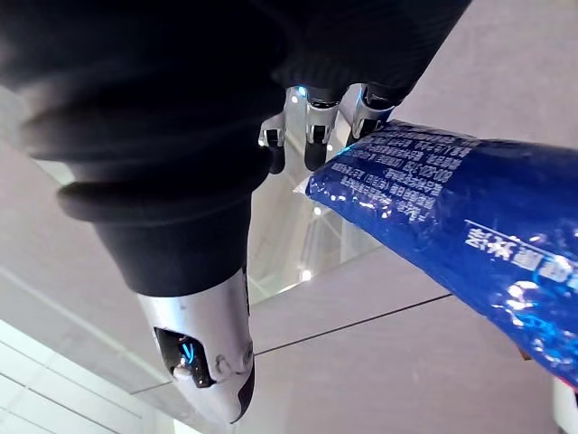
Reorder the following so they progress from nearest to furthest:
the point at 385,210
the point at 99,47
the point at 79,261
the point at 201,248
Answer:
the point at 99,47, the point at 201,248, the point at 385,210, the point at 79,261

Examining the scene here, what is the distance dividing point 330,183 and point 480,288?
76 mm

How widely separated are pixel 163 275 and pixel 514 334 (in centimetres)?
9.3

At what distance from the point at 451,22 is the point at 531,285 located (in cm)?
7.0

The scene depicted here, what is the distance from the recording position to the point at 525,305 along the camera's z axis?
0.226 feet

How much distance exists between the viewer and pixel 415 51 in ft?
0.27

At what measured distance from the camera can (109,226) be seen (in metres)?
0.06

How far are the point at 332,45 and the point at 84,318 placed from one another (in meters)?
1.06

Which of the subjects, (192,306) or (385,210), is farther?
(385,210)

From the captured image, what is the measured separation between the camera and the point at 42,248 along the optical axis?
664 millimetres

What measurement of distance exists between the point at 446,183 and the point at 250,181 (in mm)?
73

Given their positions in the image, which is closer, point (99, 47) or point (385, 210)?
point (99, 47)

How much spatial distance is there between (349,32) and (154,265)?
7.6 cm

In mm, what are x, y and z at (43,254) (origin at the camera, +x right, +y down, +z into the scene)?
(-596, 66, 679)

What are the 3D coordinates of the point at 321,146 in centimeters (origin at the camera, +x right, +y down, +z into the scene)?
(2.6, -5.2, 17.7)

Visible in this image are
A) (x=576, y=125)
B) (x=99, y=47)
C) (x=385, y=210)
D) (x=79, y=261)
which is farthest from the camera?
(x=79, y=261)

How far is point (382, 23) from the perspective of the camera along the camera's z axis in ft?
0.23

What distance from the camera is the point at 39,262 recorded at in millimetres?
709

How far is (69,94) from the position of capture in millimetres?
41

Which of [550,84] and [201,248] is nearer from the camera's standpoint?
[201,248]

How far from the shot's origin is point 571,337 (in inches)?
2.33

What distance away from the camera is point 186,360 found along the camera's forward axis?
72 millimetres

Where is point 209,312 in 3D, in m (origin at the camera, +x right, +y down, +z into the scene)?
(-0.019, 0.023, 0.073)
